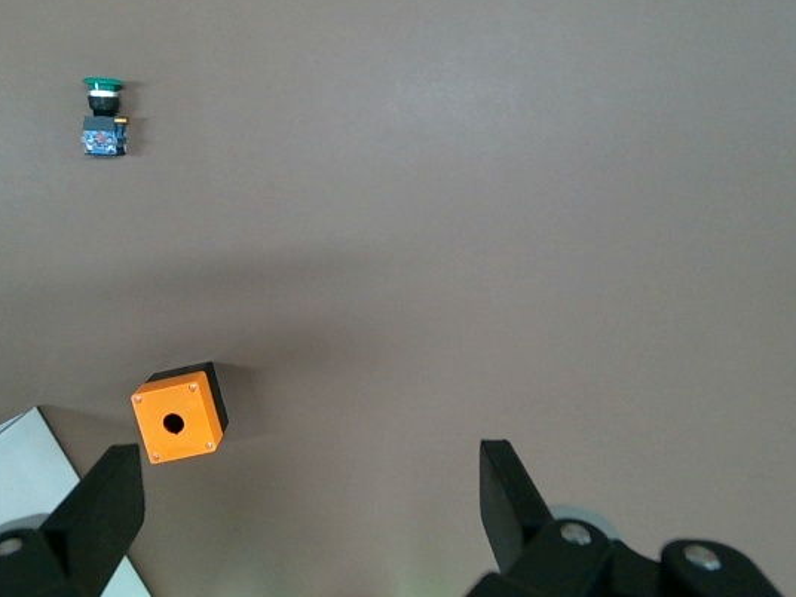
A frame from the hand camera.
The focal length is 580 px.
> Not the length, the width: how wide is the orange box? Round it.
9 centimeters.
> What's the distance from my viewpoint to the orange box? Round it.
59 centimeters.
